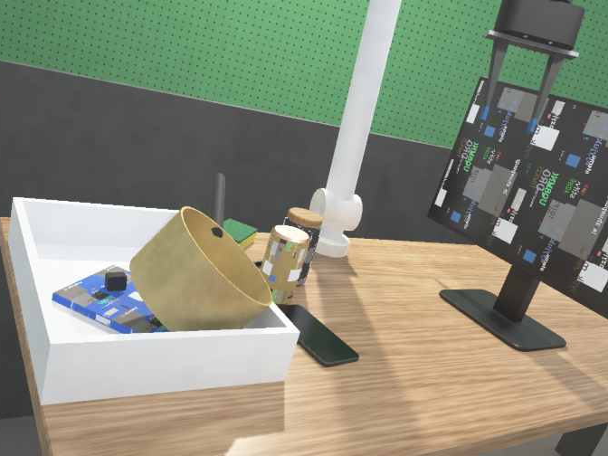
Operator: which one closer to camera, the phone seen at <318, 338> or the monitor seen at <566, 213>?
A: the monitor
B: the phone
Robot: B
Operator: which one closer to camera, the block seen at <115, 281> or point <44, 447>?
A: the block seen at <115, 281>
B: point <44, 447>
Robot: B
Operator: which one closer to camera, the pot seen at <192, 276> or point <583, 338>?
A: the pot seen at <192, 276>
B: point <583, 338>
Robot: A
